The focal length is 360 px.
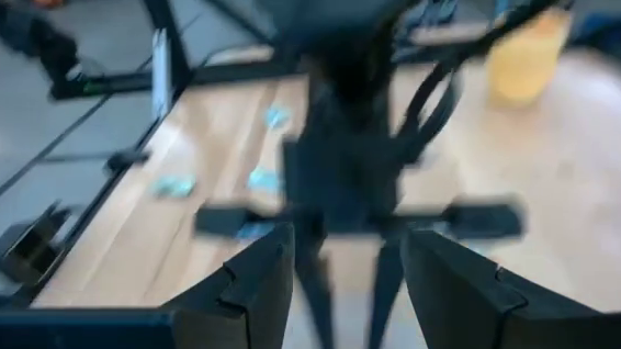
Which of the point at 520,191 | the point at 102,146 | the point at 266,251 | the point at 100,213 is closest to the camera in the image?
the point at 266,251

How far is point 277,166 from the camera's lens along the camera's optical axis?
0.45 m

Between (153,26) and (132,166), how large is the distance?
27.6cm

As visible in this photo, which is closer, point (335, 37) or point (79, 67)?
point (335, 37)

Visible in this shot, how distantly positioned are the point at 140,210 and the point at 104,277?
0.293ft

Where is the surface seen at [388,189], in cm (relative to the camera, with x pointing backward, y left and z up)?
(-14.9, -3.3, -0.6)

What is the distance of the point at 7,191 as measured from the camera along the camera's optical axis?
2090mm

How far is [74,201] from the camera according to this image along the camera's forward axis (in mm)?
424

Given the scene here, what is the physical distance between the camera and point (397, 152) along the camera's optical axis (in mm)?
148

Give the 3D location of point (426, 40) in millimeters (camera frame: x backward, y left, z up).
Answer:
(-679, -222, 258)

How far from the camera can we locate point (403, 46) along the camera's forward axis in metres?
0.65

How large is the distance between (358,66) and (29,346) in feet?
0.50

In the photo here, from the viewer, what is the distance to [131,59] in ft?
10.04

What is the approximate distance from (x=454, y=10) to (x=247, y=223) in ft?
7.51

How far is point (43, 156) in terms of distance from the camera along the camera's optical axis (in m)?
2.37

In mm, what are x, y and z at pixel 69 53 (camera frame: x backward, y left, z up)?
(-684, 465, 234)

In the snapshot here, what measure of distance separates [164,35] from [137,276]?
0.45 m

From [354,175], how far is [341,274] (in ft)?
0.61

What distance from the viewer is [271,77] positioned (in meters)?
0.66

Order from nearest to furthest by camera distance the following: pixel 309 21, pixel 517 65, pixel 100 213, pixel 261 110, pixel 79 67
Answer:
pixel 309 21, pixel 100 213, pixel 517 65, pixel 261 110, pixel 79 67

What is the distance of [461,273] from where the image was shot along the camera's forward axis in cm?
7.2

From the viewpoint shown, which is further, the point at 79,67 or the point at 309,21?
the point at 79,67

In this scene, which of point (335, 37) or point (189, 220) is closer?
point (335, 37)
